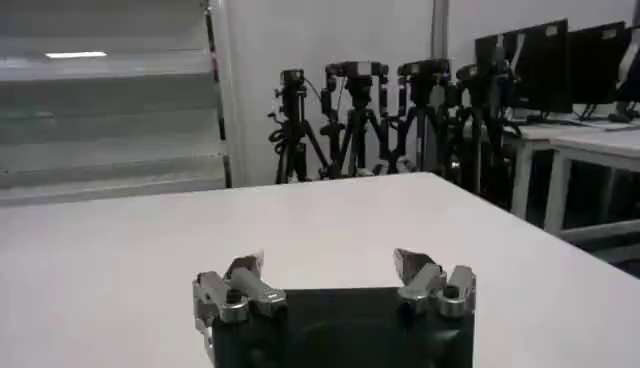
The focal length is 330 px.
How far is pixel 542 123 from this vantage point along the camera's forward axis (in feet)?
5.18

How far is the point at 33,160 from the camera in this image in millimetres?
1280

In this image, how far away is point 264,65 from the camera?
61.39 inches

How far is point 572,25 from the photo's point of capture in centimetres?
186.1

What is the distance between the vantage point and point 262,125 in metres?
1.61

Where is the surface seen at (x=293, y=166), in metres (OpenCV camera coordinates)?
(-0.105, -0.081, 1.138)

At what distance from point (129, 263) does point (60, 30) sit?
4.244 ft

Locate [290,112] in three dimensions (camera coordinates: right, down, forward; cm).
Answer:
(-12.2, -28.2, 120.4)

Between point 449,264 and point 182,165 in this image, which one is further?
point 182,165

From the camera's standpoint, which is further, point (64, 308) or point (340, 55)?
point (340, 55)

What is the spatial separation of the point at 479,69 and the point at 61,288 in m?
1.48

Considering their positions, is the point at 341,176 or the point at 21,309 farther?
the point at 341,176

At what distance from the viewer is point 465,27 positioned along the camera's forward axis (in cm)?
174.4

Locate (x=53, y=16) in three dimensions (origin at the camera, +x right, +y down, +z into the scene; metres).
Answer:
(-0.996, -0.638, 1.208)

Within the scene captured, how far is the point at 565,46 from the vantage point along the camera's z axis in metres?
1.24

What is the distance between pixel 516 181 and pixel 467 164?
211 millimetres

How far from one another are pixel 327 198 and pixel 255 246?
0.21m

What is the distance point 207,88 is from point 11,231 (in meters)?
0.93

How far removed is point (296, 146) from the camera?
110.7 cm

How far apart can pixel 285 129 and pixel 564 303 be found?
105.4 centimetres

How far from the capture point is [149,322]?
30.3cm

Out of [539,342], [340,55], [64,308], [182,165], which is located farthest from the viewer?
[340,55]

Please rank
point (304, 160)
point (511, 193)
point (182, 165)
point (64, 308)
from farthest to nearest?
point (511, 193) → point (182, 165) → point (304, 160) → point (64, 308)
